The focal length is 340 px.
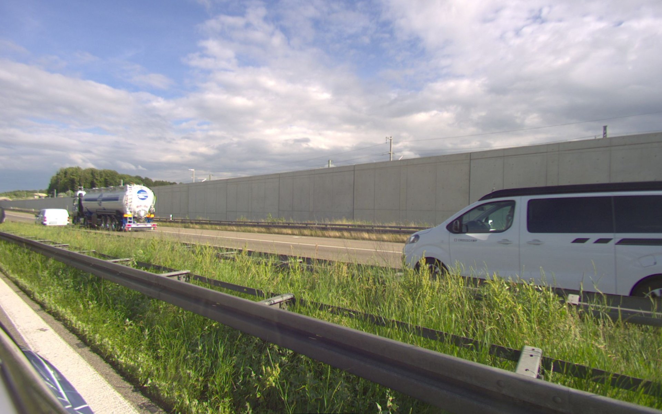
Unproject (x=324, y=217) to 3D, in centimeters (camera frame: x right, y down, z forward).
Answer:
(-10, 106, 3263)

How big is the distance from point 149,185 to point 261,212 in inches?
534

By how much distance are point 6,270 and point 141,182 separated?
2010 cm

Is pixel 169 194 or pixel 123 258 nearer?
pixel 123 258

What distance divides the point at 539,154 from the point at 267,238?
1793cm

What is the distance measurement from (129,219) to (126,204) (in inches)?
59.3

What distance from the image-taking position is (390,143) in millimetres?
52176

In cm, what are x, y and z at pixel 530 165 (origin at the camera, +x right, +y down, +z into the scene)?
(1275, -247, 2144)

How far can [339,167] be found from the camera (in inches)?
1236

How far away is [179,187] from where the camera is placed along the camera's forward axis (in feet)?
171

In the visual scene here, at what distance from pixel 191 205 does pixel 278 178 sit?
62.4 feet

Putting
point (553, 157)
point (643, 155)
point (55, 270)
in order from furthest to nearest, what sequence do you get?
point (553, 157)
point (643, 155)
point (55, 270)

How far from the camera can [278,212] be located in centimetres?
3702

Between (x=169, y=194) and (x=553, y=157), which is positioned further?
(x=169, y=194)

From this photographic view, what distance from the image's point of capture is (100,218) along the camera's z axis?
3107 centimetres

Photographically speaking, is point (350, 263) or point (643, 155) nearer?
point (350, 263)

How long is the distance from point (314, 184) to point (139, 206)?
15.2 metres

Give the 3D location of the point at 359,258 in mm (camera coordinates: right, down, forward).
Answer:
(1215, 1820, 12300)

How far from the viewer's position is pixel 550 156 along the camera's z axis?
20755mm

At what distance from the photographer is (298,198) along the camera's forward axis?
35.0 m

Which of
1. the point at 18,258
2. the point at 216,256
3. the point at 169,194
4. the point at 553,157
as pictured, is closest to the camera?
the point at 216,256

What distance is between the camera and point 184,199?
51.0 m

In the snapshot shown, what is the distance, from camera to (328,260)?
1171cm
